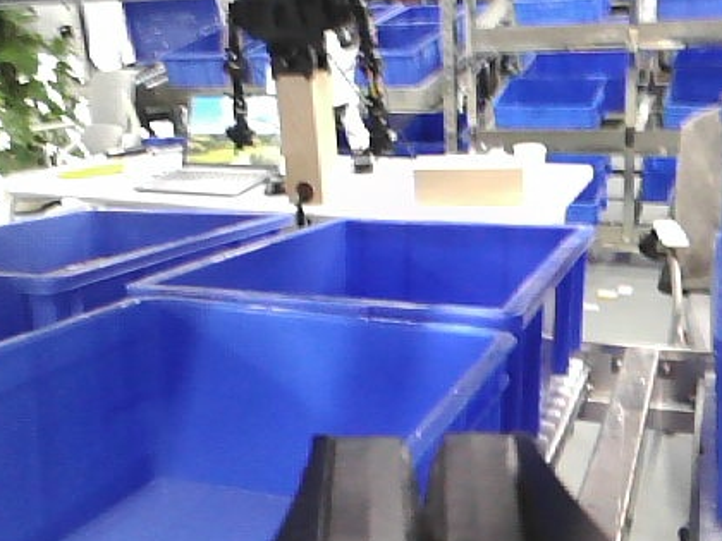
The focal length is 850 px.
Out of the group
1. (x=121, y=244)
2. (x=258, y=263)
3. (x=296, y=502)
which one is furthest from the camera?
(x=121, y=244)

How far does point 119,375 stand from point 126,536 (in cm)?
12.0

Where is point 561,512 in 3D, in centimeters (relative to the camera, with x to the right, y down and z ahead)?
(2.4, 2.9, 10.1)

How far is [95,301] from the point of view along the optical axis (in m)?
0.837

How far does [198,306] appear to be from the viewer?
690 millimetres

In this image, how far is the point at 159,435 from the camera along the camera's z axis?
0.717m

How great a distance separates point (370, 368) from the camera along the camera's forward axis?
2.130ft

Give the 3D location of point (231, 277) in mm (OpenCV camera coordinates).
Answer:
(-133, 7, 885)

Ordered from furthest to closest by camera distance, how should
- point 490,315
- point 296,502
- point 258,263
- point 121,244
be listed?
point 121,244, point 258,263, point 490,315, point 296,502

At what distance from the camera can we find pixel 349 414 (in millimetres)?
663

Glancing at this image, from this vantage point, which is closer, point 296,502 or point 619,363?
point 296,502

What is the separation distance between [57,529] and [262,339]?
0.641 ft

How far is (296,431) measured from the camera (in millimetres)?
682

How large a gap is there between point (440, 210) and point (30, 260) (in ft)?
2.691

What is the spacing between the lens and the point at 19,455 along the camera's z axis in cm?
58.6

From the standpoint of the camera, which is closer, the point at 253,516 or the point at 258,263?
the point at 253,516

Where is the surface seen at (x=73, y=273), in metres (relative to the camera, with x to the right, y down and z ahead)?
(-0.266, 0.003, 0.811)

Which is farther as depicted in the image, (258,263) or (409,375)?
(258,263)

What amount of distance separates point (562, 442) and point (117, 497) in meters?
0.435

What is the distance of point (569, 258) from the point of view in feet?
2.752

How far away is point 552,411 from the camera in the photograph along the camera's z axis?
89.5cm

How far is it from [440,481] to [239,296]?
1.951ft
